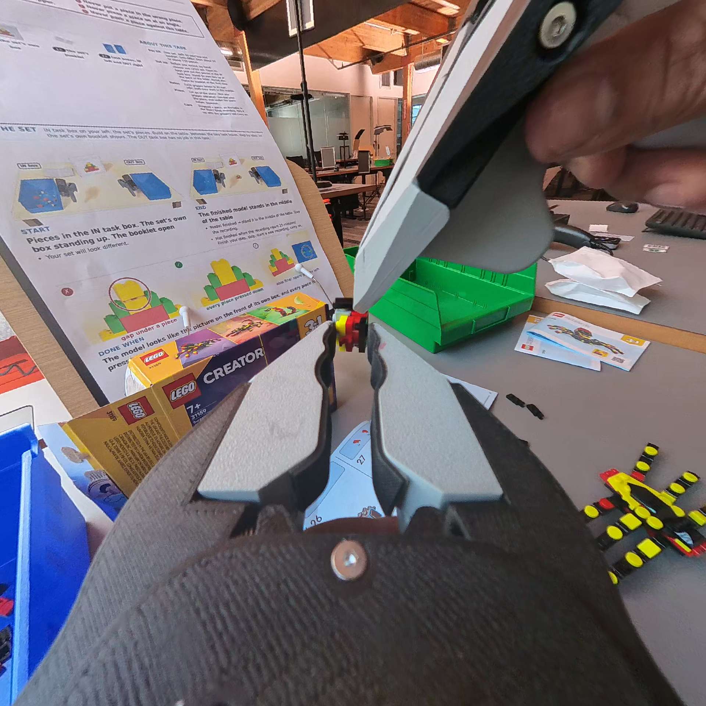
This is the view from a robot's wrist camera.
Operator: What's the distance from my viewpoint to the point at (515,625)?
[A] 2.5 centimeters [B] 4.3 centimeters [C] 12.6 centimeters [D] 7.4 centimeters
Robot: [B]
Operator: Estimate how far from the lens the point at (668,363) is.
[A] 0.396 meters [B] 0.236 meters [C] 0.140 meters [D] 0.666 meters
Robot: [A]
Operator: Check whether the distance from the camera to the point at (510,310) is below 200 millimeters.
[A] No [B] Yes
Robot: [A]
